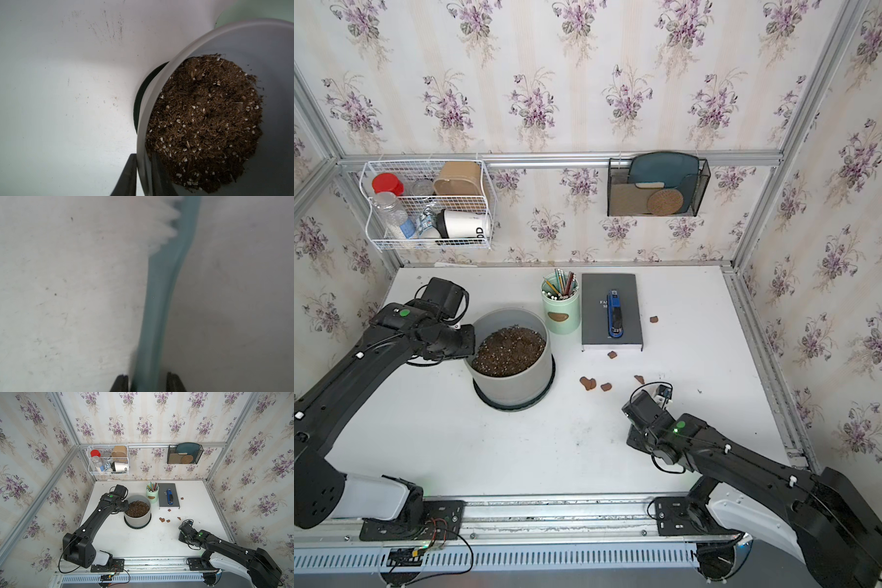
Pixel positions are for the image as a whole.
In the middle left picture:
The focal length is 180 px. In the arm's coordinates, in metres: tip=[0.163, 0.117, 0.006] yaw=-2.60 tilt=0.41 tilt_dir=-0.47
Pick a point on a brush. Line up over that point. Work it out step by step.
Brush: at (160, 299)
Spot straight below the gripper: (143, 385)
Error right in the image ≈ 0.008 m
Error up in the image ≈ 0.043 m
Image right, in the arm's axes = (cos(yaw), sin(yaw)) = (cos(-2.60), sin(-2.60)) = (-0.857, -0.516)
Image up, in the arm's axes = (-sin(yaw), cos(yaw)) = (0.516, -0.857)
Move = error right · image right + error up · image up = 0.008 · (-0.857, -0.516) + 0.043 · (0.516, -0.857) = (0.015, -0.041) m
Goal = tip + move = (0.163, 0.117) + (0.015, -0.041) = (0.178, 0.076) m
Distance to move = √(0.015² + (-0.041)²) = 0.044 m
Lined up already (within 0.02 m)? 0.044 ≥ 0.02, so no
